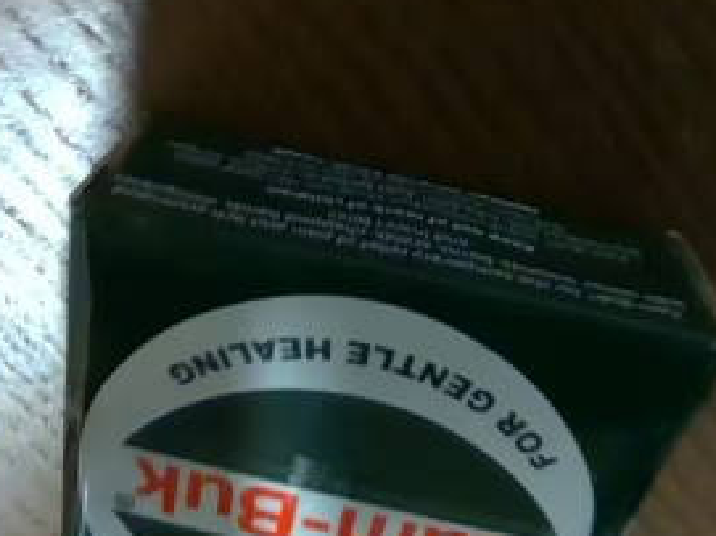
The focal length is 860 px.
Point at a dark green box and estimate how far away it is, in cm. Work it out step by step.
Position in the image: (397, 363)
Edge pixels: (70, 365), (643, 493)
Span in pixels = √((643 − 70)² + (493 − 365)²) = 587 px
Physical span ≈ 5.9 cm
Depth = focal length × physical span / span in pixels = 860 × 5.9 / 587 = 8.6 cm
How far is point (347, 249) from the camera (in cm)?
7.9
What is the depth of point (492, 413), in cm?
8.2
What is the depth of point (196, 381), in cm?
8.5
